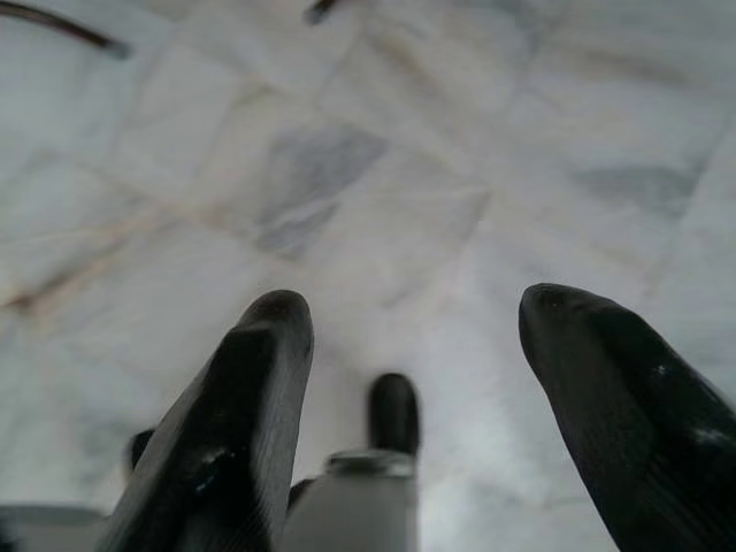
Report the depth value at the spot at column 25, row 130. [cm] Somewhere near 83.5cm.
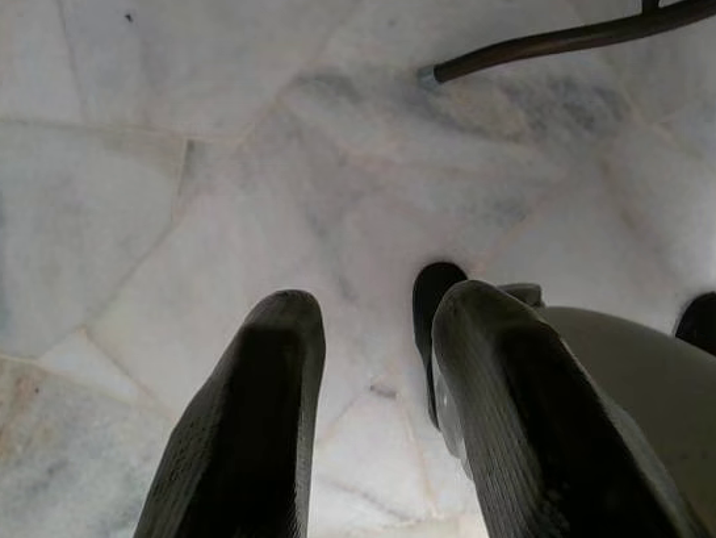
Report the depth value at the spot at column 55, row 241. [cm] Somewhere near 70.3cm.
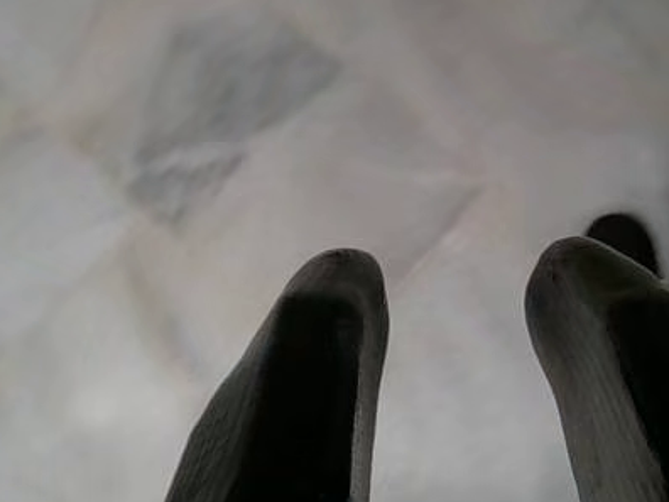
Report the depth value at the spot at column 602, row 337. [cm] Somewhere near 6.8cm.
